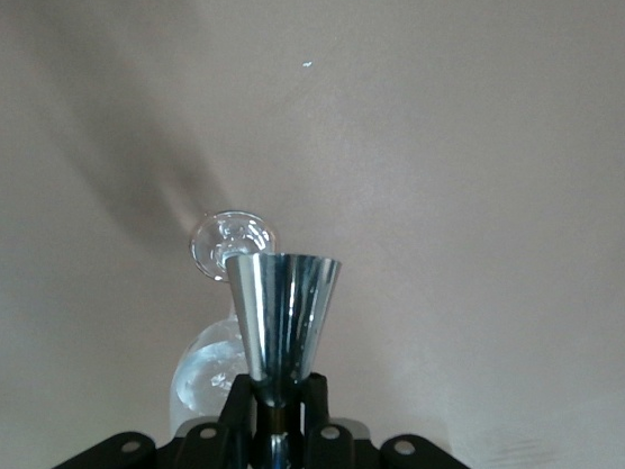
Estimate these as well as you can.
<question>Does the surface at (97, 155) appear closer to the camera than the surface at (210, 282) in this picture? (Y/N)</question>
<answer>Y</answer>
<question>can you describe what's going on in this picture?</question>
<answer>a black gripper is holding a shiny metal cup that flares out toward the top. behind it there's a clear glass object with a round disc-shaped end, partly hidden from view. the background is a plain greyish surface with a soft shadow on the left.</answer>
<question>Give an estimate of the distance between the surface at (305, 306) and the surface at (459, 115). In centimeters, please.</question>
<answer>24.2cm</answer>
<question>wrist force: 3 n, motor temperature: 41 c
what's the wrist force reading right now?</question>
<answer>the wrist force is reading 3 n.</answer>
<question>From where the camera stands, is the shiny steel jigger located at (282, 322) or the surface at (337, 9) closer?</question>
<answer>The shiny steel jigger located at (282, 322)</answer>
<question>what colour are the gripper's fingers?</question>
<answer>black</answer>
